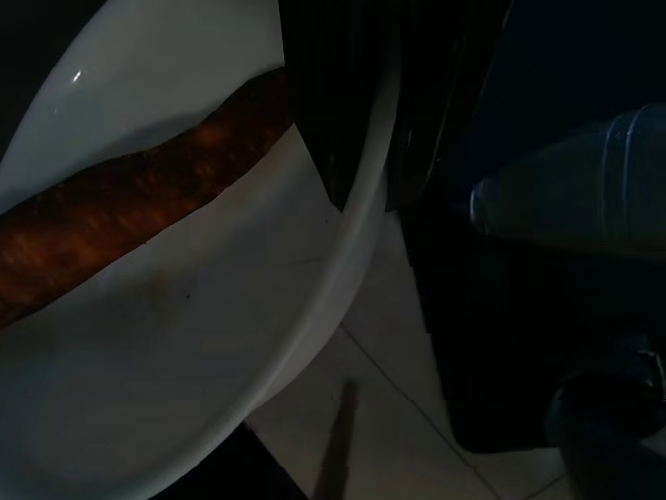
the point at (x=190, y=250) distance to camera: 14.9 cm
the point at (x=56, y=115) depth value: 17.4 cm
the point at (x=37, y=138) depth from viewpoint: 16.8 cm
shallower of the point at (x=120, y=20) and the point at (x=387, y=361): the point at (x=120, y=20)
distance between the point at (x=329, y=297) and the point at (x=159, y=286): 10.1 cm
the point at (x=329, y=297) z-depth: 6.9 cm
